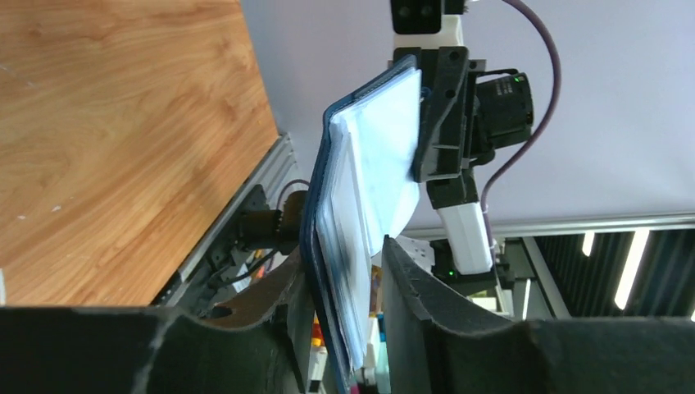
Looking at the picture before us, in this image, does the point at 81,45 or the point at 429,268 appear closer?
the point at 81,45

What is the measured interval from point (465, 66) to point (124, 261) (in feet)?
1.18

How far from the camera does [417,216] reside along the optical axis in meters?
0.87

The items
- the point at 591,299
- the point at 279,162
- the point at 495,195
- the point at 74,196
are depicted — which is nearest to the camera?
the point at 74,196

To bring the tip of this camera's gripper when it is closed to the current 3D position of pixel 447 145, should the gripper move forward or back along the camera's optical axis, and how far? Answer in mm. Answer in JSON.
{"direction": "forward", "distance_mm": 125}

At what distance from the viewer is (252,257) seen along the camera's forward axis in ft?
1.97

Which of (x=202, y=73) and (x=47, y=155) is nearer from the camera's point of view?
(x=47, y=155)

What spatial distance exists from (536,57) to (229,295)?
677 mm

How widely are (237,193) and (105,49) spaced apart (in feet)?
0.91

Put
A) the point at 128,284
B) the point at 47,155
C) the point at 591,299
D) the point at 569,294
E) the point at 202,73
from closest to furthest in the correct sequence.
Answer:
the point at 47,155
the point at 128,284
the point at 202,73
the point at 591,299
the point at 569,294

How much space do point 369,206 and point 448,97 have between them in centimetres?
13.7

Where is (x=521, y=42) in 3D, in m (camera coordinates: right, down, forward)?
(0.309, -0.291, 0.647)

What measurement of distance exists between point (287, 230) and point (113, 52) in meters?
0.29

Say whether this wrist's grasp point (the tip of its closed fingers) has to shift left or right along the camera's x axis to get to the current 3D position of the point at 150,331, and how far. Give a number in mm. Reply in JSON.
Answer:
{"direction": "left", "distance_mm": 17}

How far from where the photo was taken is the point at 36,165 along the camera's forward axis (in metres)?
0.28

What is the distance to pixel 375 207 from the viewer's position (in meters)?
0.18

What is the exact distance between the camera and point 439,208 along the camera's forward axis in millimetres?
433

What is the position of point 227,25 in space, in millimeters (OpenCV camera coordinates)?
(-208, -287, 579)

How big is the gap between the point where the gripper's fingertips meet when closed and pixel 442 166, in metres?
0.16

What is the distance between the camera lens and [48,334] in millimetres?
32

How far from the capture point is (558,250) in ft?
13.56

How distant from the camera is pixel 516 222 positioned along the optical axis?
85.4cm

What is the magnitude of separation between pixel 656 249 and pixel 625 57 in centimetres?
297.7

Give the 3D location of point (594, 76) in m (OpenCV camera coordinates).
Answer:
(0.450, -0.231, 0.655)

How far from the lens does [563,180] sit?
77.9cm

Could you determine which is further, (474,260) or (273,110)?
(273,110)

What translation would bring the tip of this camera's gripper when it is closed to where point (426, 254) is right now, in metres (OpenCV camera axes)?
(0.123, 0.072, 0.443)
